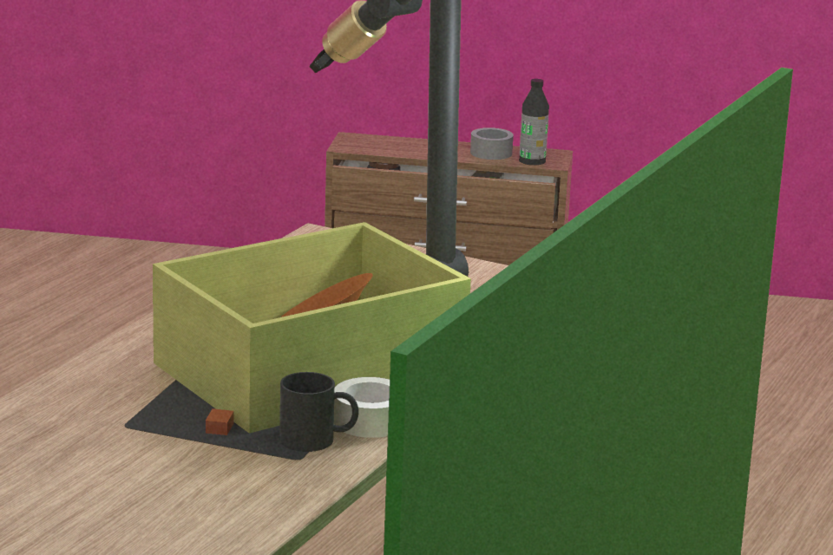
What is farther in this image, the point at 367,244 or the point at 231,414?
the point at 367,244

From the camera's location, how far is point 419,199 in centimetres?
471.9

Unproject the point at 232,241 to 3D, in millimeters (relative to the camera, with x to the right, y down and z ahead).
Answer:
(-545, -107, 6024)

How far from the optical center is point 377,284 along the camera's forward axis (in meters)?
3.376

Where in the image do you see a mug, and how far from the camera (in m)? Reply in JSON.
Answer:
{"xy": [311, 411], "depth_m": 2.940}

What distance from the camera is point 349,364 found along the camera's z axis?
3083 millimetres

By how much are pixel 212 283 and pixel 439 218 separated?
1.302ft

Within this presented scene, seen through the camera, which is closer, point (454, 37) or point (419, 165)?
point (454, 37)

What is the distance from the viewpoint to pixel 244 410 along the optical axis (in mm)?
3014

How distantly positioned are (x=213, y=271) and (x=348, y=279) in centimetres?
23.2

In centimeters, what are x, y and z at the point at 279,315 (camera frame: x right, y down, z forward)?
(-22.5, 6.2, 334.1)

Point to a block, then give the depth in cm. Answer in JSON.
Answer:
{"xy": [219, 421], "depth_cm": 299.8}

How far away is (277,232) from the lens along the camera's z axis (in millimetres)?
5994

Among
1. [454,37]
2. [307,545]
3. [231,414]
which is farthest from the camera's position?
[307,545]

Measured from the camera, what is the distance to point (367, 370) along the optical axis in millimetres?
3108

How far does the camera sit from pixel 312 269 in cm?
335.1

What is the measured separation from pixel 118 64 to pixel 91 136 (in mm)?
241

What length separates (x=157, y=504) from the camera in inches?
110.08

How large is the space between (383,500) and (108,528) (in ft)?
6.134
